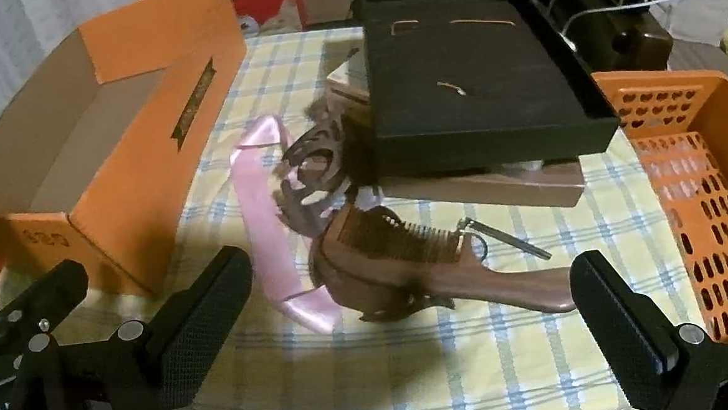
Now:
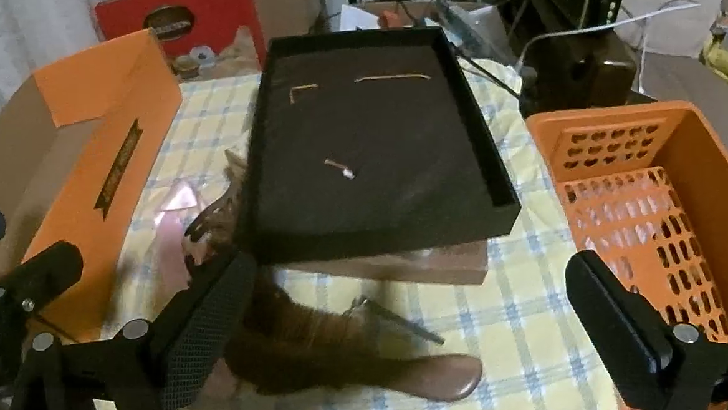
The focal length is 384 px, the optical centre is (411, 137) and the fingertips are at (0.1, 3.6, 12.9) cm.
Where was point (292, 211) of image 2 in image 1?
[415, 119]
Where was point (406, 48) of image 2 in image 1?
[488, 1]
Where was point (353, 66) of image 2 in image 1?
[443, 11]
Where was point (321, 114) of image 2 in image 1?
[423, 47]
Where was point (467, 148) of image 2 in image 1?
[561, 78]
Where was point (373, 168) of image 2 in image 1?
[484, 89]
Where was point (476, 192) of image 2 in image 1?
[576, 113]
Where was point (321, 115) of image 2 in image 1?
[423, 48]
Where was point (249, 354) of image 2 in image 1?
[357, 278]
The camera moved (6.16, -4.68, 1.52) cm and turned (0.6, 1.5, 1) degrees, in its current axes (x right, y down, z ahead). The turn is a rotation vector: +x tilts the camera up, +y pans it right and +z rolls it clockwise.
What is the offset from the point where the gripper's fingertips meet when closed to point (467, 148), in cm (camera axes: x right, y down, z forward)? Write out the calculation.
Same point in image 1: (561, 78)
Lens distortion: too large to triangulate
Depth ≈ 24.0 cm
Right of the camera = (x − centre x) × depth ÷ focal length = (467 − 411) × 24.0 ÷ 384 = 3.5 cm
Down from the camera = (y − centre y) × depth ÷ focal length = (148 − 137) × 24.0 ÷ 384 = 0.7 cm
Offset = (right, down, depth) − fingertips = (3.5, 0.7, 24.0) − (0.1, 3.6, 12.9) = (3.4, -2.9, 11.1) cm
Between the fingers? no
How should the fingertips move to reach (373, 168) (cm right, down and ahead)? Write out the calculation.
Same point in image 1: (484, 89)
Lens distortion: small
Corrected for the turn = (484, 89) rotated by (-0.6, -1.5, -1) degrees = (473, 92)
Parallax in x = 473 − 373 = 100 px
Pixels from centre = 473 − 411 = 62 px
Depth = (focal length × move right − pixels from centre × move ahead) ÷ parallax = (384 × 6.16 − 62 × 1.52) ÷ 100 = (2365.44 − 94.24) ÷ 100 = 2271.2 ÷ 100 = 22.7 cm
Right of the camera = (x − centre x) × depth ÷ focal length = (373 − 411) × 22.7 ÷ 384 = -2.2 cm
Down from the camera = (y − centre y) × depth ÷ focal length = (168 − 137) × 22.7 ÷ 384 = 1.8 cm
Offset = (right, down, depth) − fingertips = (-2.2, 1.8, 22.7) − (0.1, 3.6, 12.9) = (-2.3, -1.8, 9.8) cm
Between the fingers? no
